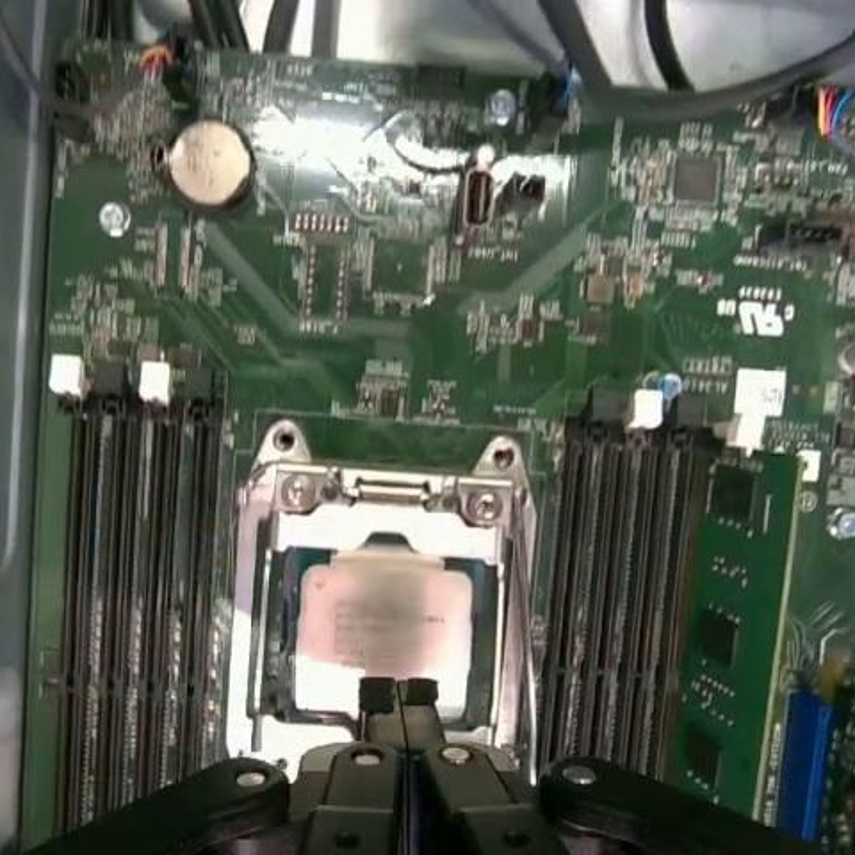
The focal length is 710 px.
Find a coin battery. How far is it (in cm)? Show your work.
Pixel: (207, 164)
Opposite edges: (187, 125), (228, 207)
Size in pixels = sqrt((228 - 187)^2 + (207 - 125)^2) = 92 px
Physical size: about 2.2 cm
Depth = focal length * physical size / size in pixels = 710 * 2.2 / 92 = 17.0 cm
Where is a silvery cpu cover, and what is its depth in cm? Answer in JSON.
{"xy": [510, 601], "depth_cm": 18.1}
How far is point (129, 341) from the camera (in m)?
0.178
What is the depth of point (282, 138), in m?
0.177
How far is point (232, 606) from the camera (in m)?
0.181
